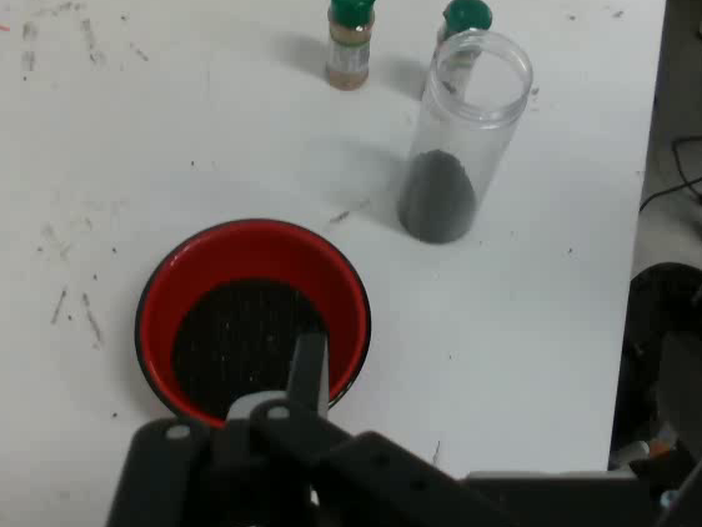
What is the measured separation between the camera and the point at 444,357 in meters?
0.57

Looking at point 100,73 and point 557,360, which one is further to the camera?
point 100,73

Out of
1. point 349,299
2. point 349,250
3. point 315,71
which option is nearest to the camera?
point 349,299

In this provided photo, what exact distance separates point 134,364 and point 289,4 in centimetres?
36.0

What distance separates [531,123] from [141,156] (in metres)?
0.33

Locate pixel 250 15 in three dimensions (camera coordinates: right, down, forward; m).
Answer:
(-0.091, -0.225, 0.693)

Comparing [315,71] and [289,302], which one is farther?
[315,71]

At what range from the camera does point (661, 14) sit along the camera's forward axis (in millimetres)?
725

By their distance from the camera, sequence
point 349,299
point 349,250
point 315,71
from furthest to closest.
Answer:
1. point 315,71
2. point 349,250
3. point 349,299

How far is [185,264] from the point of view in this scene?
53.0cm

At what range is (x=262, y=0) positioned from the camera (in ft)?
2.30

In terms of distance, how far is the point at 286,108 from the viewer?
2.144 ft

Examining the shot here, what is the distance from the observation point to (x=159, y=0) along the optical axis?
0.69 metres

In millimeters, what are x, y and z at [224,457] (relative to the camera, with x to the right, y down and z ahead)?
(-22, 34, 131)

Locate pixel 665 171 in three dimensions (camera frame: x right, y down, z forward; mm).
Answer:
(548, -161, 1317)

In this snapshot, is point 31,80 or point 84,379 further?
point 31,80

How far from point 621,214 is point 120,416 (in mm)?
425

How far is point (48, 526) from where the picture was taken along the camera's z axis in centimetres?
50.3

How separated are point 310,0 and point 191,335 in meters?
0.35

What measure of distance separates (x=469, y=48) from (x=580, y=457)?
0.978 feet

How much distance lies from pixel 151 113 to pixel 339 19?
17.7cm

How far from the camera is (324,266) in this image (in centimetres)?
54.1

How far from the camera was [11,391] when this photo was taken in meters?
0.54
